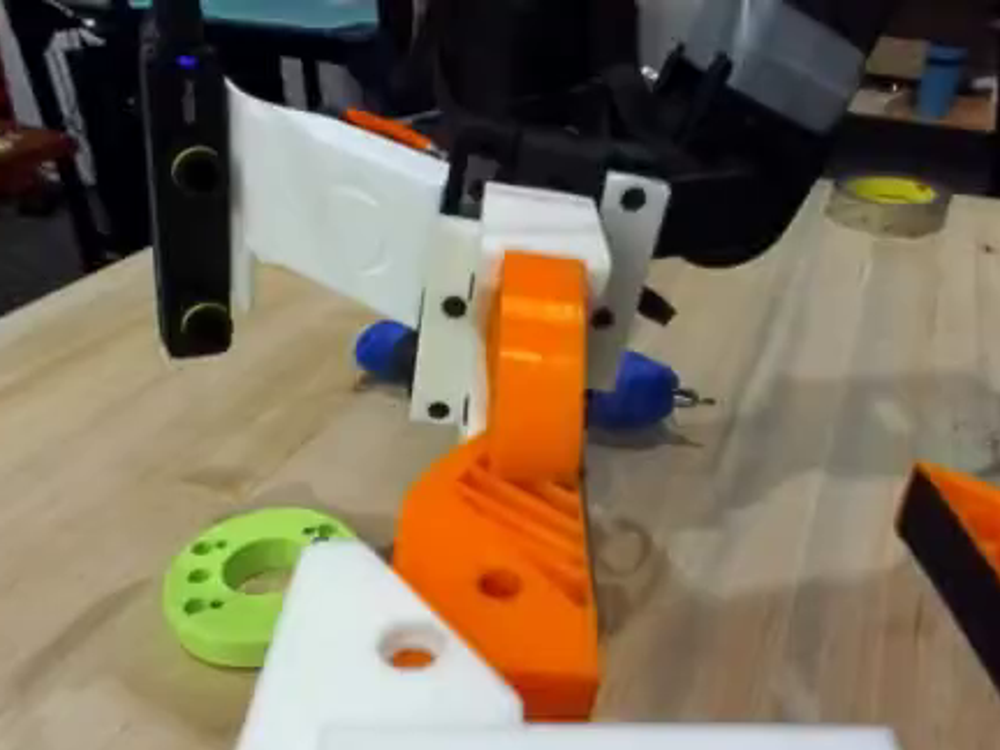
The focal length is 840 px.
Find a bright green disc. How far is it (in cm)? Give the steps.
Pixel: (232, 568)
Edges: (189, 649), (294, 507)
Apparent size = sqrt((294 - 189)^2 + (649 - 507)^2) = 177 px
True size: about 8.5 cm
Depth = focal length * true size / apparent size = 840 * 8.5 / 177 = 40.3 cm
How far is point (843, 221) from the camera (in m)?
0.795
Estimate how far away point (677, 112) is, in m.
0.328
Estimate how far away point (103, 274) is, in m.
0.709
